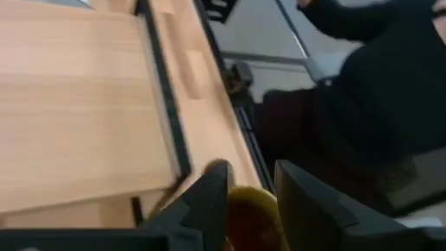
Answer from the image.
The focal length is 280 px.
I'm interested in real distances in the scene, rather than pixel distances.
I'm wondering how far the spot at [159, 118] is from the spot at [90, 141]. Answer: 6.3 cm.
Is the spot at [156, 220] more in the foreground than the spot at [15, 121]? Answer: Yes.
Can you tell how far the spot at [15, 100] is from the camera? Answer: 21.0 cm.
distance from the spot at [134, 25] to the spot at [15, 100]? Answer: 14.4 cm.
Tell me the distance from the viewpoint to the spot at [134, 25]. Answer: 30.5 cm.
